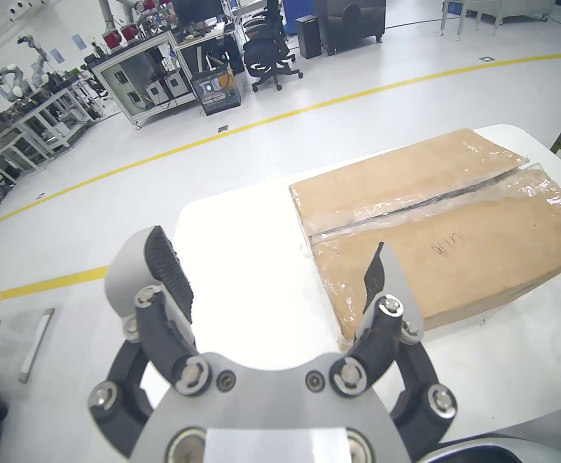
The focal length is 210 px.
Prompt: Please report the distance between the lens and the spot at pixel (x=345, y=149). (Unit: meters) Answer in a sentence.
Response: Relative to the camera, the spot at pixel (x=345, y=149) sits at a depth of 1.552 m.

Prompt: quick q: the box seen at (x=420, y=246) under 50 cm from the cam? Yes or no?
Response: yes

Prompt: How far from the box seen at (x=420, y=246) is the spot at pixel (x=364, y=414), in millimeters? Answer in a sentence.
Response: distance from the spot at pixel (x=364, y=414) to the box seen at (x=420, y=246) is roughly 229 mm

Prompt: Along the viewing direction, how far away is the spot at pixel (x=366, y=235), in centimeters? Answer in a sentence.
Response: The z-distance from the camera to the spot at pixel (x=366, y=235) is 25.4 cm.

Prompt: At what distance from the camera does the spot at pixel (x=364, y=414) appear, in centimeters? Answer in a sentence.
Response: The camera sees the spot at pixel (x=364, y=414) at a depth of 5.2 cm.

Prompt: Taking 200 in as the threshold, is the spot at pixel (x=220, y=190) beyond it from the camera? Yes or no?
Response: no

